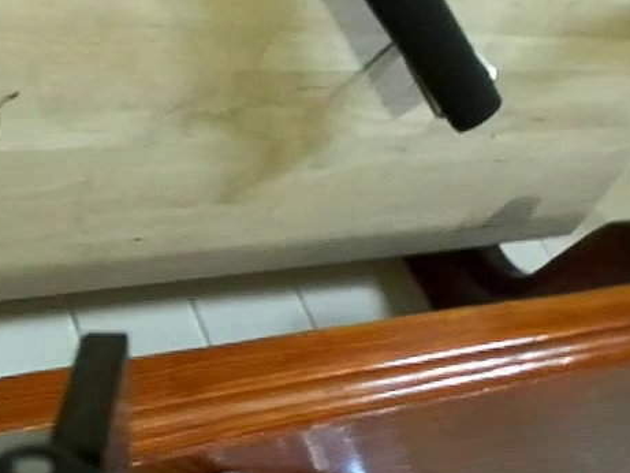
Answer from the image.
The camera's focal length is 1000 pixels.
What distance is the point at (424, 10) from the camera at? (Unit: centimeters) Just the number.
Answer: 42.5
What distance is the point at (558, 241) from the camera at? (Unit: centimeters) Just the number.
Answer: 75.7
What distance is the point at (30, 47) from the camera at? (Unit: centimeters) Just the number.
Answer: 38.3
What distance is the point at (8, 211) from the camera at? (Unit: centimeters) Just the number.
Answer: 45.2
